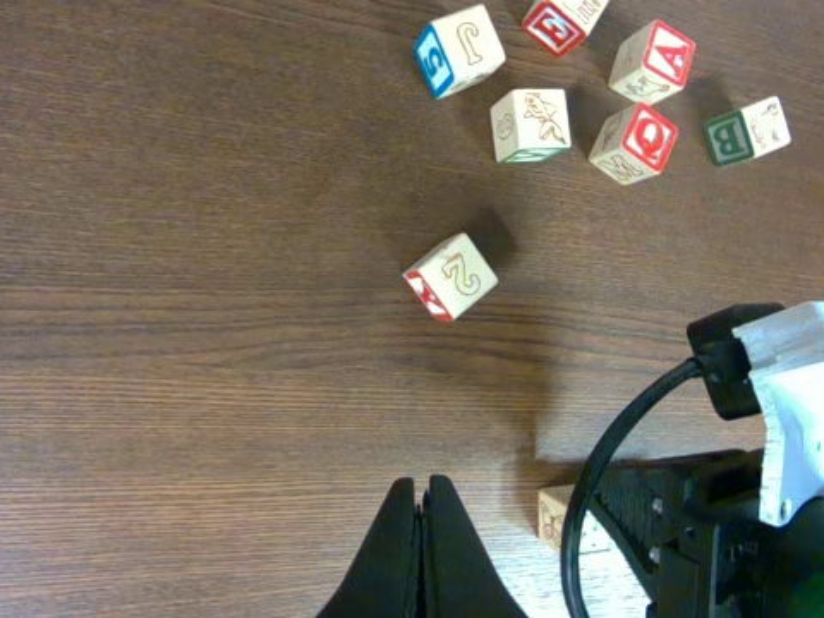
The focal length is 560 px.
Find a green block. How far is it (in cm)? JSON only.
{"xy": [725, 129], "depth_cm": 34.0}
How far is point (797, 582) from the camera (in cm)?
18.4
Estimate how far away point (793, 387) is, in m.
0.20
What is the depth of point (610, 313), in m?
0.33
